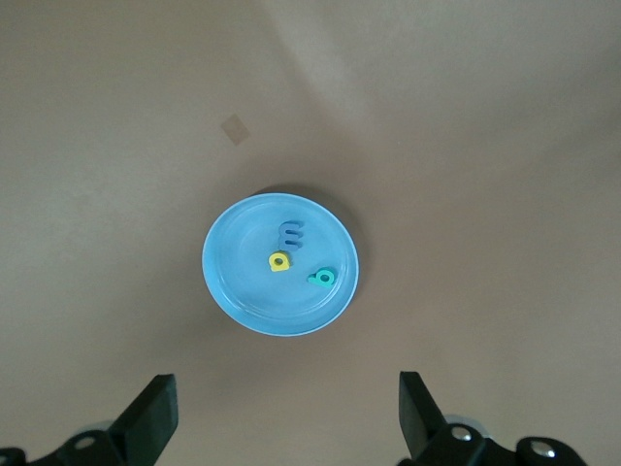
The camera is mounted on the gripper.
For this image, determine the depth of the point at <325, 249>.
48.1 cm, roughly.
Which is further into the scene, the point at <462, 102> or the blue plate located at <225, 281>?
The blue plate located at <225, 281> is further.
